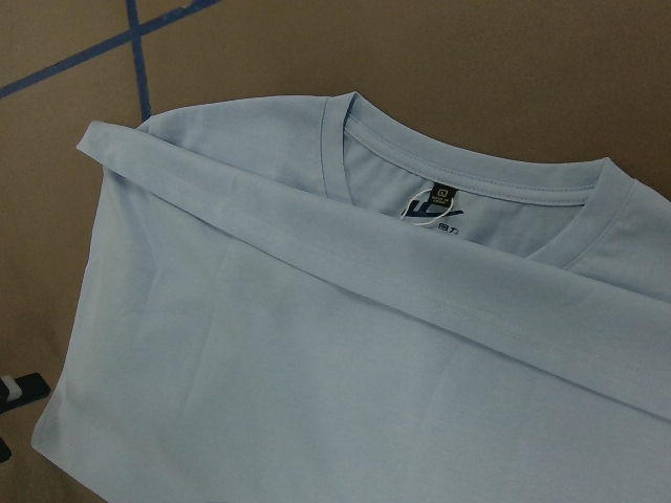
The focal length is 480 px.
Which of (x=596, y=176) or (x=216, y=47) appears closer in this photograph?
(x=596, y=176)

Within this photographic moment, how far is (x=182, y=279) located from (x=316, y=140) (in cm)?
14.8

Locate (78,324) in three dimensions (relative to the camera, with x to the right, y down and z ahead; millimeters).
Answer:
(-219, 63, 409)

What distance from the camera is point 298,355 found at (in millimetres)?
338

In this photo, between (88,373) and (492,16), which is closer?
(492,16)

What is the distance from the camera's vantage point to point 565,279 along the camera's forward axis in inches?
10.95

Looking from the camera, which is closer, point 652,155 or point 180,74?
point 652,155

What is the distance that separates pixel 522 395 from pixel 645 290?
0.090 m

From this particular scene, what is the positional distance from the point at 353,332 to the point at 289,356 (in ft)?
0.166

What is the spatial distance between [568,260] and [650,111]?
0.094 meters

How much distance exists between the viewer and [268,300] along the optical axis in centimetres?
34.7

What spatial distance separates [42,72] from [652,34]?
1.544 ft

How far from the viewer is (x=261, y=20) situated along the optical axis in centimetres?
35.6

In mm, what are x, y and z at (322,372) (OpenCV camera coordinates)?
(-10, 84, 332)

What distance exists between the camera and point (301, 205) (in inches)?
13.38

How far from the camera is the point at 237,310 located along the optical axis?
13.99 inches

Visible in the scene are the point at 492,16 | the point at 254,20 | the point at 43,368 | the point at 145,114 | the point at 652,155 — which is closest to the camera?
the point at 652,155

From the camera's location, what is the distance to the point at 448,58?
1.019 feet

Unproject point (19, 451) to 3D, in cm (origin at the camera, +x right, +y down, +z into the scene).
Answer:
(-28.3, 18.0, 43.0)

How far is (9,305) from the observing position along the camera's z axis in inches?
17.32

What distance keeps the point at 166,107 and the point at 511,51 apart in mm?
257

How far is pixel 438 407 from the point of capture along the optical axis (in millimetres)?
304

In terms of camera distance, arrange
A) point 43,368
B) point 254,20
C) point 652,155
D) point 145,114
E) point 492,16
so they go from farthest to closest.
point 43,368 > point 145,114 > point 254,20 > point 492,16 > point 652,155
